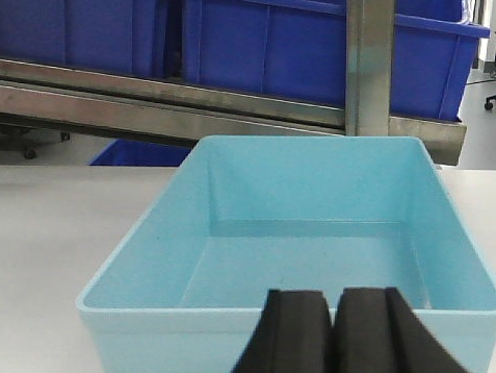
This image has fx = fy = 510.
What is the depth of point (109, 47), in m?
0.743
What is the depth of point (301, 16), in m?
0.728
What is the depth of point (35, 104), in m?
0.727
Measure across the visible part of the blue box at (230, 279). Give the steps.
Real size: about 25.3 cm
Edge pixels: (77, 308), (468, 235)
Apparent size = sqrt((468 - 77)^2 + (308 - 235)^2) = 398 px
